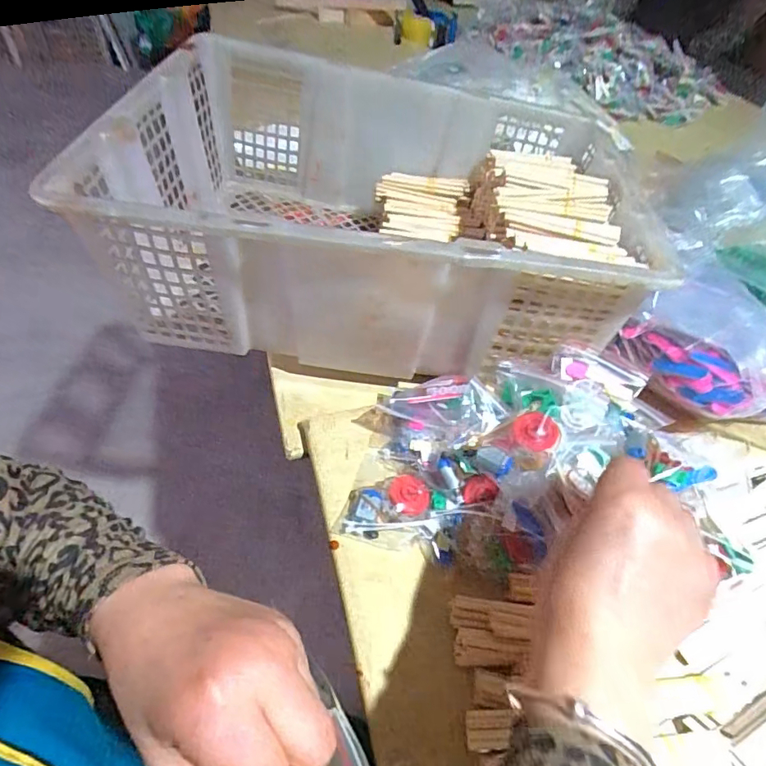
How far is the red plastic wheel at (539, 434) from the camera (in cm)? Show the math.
Opposite edges: (511, 432), (560, 432)
True span ~ 3.7 cm
Span in the image = 560 - 511 = 49 px
Focal length ~ 490 px
Depth = focal length * true span / span in the image = 490 * 3.7 / 49 = 37.0 cm
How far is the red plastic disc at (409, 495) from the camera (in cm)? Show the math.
Opposite edges: (387, 493), (430, 493)
True span ~ 3.4 cm
Span in the image = 430 - 387 = 43 px
Depth = focal length * true span / span in the image = 490 * 3.4 / 43 = 38.7 cm
